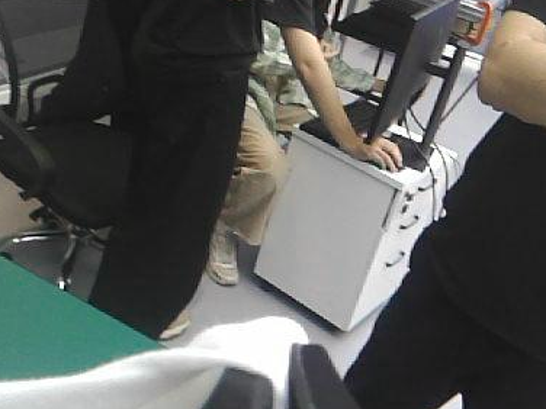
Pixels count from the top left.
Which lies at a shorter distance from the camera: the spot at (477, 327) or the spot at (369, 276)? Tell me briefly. The spot at (477, 327), by the look of it.
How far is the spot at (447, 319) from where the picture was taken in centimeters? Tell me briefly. I'd estimate 109.5 cm.
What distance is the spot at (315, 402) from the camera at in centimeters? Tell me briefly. Depth: 9.6 cm.
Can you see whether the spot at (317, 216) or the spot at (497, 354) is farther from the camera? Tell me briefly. The spot at (317, 216) is the farther one.
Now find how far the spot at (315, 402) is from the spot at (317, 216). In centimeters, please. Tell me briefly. Looks like 210.3 cm.
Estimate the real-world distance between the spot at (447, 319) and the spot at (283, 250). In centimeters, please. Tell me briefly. 123.1 cm or so.
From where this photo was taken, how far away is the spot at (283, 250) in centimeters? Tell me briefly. 230.4 cm from the camera.
